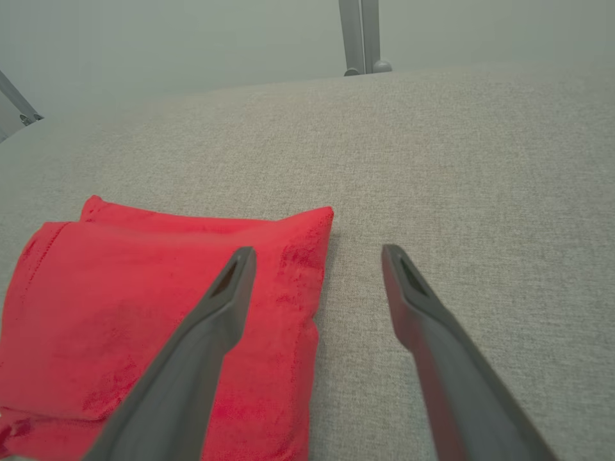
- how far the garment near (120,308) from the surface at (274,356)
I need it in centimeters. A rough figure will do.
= 9
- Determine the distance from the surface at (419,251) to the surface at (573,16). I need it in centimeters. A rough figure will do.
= 65
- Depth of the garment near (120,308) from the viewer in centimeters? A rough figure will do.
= 18
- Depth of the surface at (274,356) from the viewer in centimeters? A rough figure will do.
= 15
